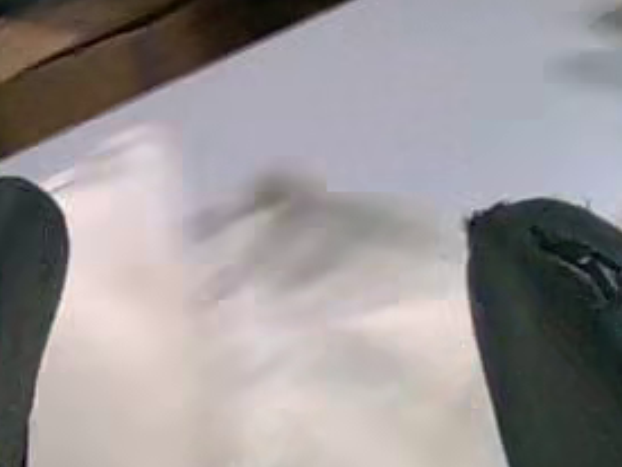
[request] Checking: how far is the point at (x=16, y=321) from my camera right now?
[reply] 0.079 m
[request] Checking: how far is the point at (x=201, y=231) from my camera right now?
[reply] 0.439 m
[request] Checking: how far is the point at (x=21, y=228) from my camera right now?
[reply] 0.086 m
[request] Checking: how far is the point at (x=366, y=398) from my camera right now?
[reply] 0.342 m
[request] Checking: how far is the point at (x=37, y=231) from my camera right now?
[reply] 0.090 m
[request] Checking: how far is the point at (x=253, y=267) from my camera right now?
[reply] 0.412 m
